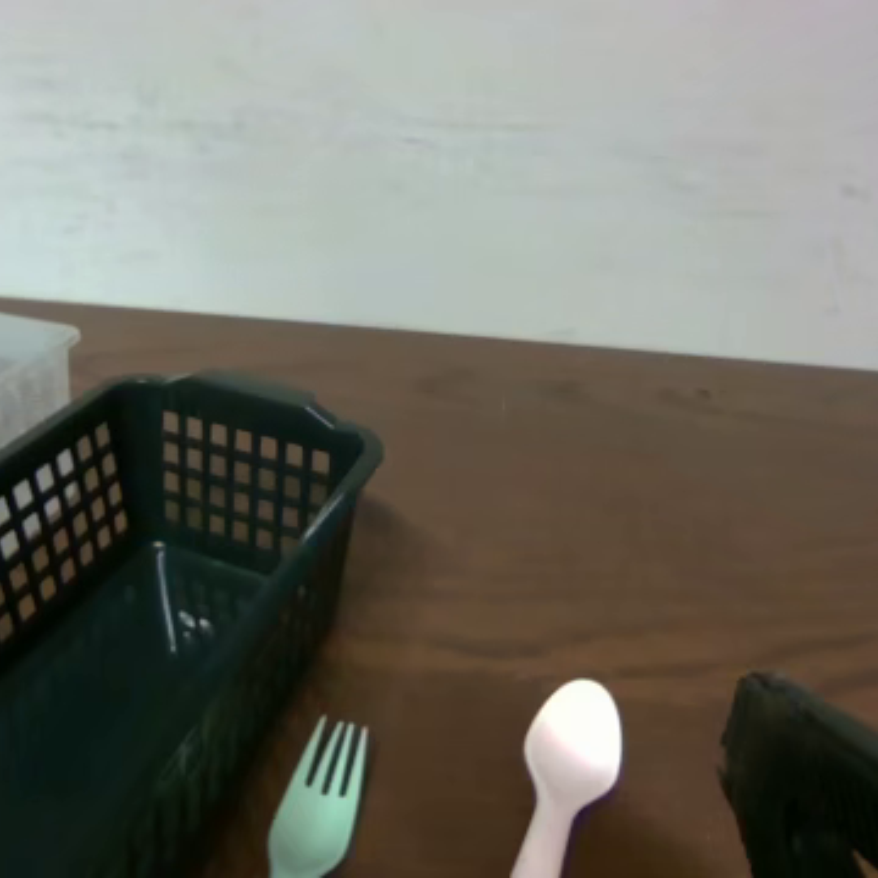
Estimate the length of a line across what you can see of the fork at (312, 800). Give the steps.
Physical size ≈ 2.5 cm
Opposite edges: (286, 793), (356, 813)
Size in the image = √((356 − 286)² + (813 − 793)²) = 73 px
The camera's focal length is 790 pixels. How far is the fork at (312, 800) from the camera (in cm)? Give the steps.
Distance from the camera = focal length × physical size / size in the image = 790 × 2.5 / 73 = 27.1 cm
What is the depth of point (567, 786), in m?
0.269
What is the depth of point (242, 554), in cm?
36.2
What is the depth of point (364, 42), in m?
0.512
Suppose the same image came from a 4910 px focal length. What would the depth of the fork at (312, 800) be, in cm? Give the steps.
Distance from the camera = focal length × physical size / size in the image = 4910 × 2.5 / 73 = 168.2 cm
